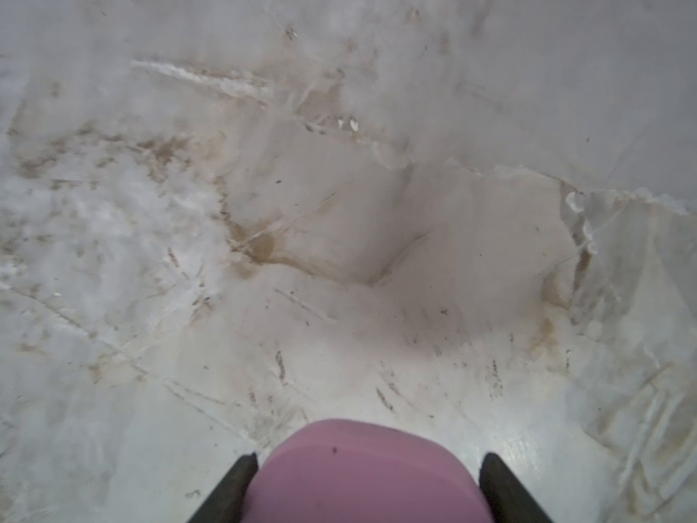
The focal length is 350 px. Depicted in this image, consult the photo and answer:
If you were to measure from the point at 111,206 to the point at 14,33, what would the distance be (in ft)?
0.30

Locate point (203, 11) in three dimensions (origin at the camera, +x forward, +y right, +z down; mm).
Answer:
(162, -64, -104)

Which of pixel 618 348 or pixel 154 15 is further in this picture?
pixel 154 15

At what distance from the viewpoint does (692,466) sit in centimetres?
12.6

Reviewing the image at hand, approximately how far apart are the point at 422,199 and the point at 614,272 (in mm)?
81

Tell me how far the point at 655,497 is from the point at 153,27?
0.934ft

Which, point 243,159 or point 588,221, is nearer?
point 588,221

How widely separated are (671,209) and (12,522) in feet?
1.08

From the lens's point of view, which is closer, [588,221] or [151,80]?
[588,221]

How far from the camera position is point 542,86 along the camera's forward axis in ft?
0.45

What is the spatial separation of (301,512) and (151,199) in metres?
0.14

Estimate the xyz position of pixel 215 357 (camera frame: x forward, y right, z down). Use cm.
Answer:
(16.1, -6.0, 4.1)

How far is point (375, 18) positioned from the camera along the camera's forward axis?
0.15m

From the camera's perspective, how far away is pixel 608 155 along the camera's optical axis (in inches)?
5.22

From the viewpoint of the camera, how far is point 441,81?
0.473 ft

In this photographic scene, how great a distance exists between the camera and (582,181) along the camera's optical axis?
13.4 cm

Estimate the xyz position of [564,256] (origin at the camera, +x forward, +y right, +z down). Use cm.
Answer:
(13.5, 8.7, -0.2)

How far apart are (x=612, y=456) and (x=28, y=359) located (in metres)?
0.27

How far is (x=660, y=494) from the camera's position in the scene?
128mm

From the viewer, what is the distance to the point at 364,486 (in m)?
0.08

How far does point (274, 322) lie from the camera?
0.512ft
